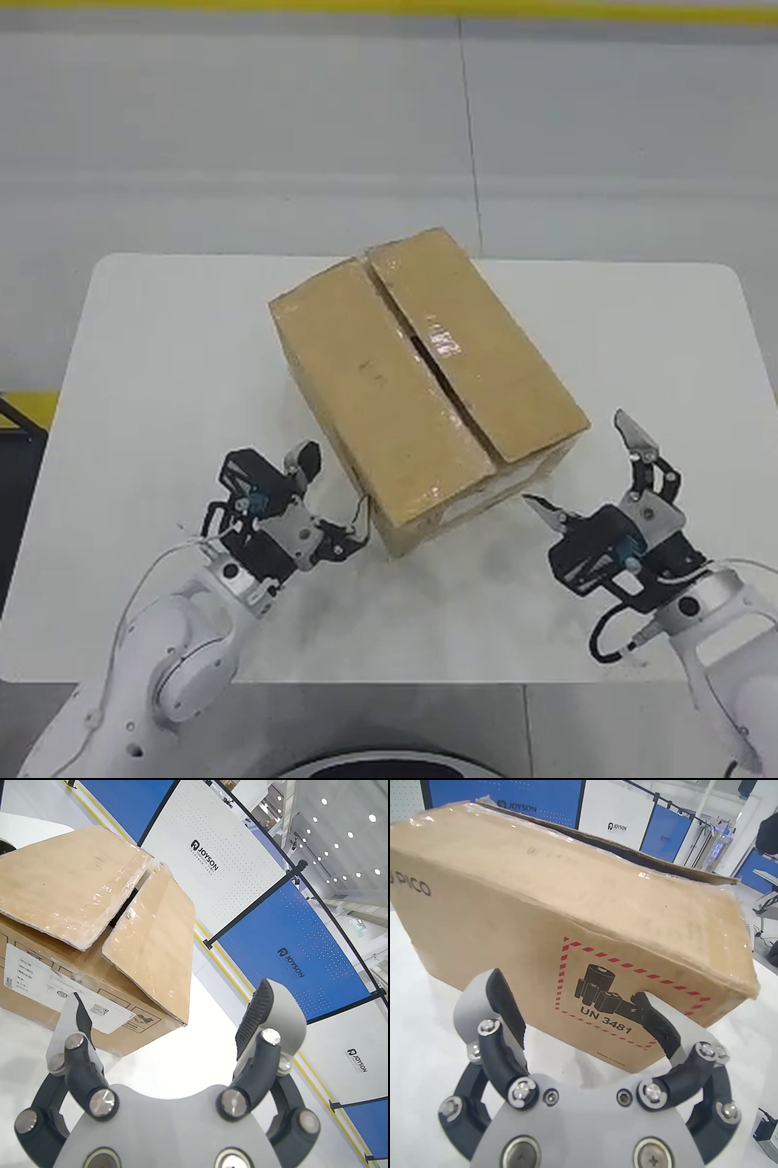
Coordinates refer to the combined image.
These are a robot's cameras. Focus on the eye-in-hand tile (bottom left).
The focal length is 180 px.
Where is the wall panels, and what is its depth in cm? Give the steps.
Pixel: (203, 827)
Edge pixels: (165, 804), (249, 904)
Span in the image = √((249 - 165)² + (904 - 804)²) = 131 px
True span ≈ 141.2 cm
Depth = focal length × true span / span in the image = 180 × 141.2 / 131 = 194.0 cm
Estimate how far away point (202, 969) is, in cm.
187.7
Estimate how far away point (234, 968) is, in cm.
224.6
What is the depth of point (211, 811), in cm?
167.0
